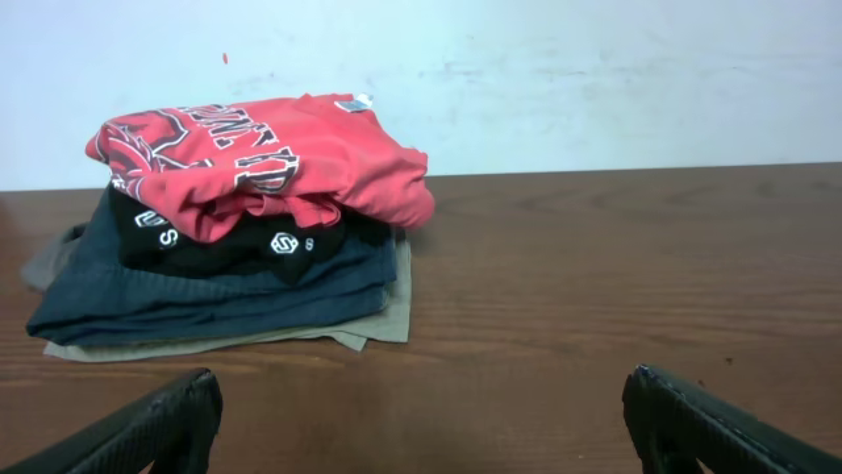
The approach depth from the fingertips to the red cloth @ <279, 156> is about 9.1 in.
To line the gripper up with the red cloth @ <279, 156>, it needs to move 4.1 in left.
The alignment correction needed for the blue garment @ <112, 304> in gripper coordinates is 8.2 in left and 3.6 in down.
